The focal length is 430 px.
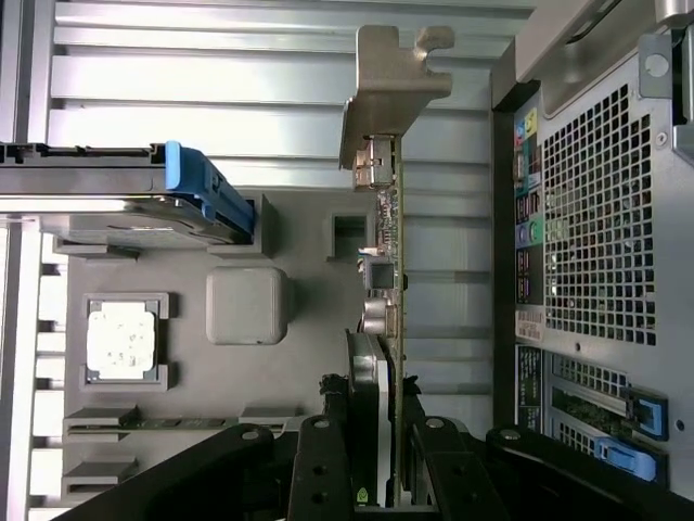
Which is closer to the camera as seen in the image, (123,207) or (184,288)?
(123,207)

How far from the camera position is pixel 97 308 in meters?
0.28

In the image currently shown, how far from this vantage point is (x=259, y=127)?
1.008ft

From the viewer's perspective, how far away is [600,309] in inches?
7.73

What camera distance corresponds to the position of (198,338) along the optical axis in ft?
0.96

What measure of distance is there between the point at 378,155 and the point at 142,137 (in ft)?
0.79

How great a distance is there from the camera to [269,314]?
0.510 feet

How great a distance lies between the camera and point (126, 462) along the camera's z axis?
0.28 meters

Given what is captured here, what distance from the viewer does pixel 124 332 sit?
0.28 m

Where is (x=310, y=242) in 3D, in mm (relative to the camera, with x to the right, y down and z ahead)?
(-25, -16, 300)

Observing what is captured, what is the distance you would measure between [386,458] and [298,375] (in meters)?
0.17

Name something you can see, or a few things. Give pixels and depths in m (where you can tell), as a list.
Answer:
- silver bracket (388, 87)
- fan (367, 402): 0.127 m

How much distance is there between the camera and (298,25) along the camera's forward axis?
31.1cm

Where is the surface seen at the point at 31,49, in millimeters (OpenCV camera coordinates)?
(-228, -157, 306)

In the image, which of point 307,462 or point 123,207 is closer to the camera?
point 307,462

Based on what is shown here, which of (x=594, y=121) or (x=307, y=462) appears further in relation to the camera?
(x=594, y=121)

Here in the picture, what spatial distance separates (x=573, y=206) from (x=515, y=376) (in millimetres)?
123

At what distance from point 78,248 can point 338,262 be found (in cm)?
16.3
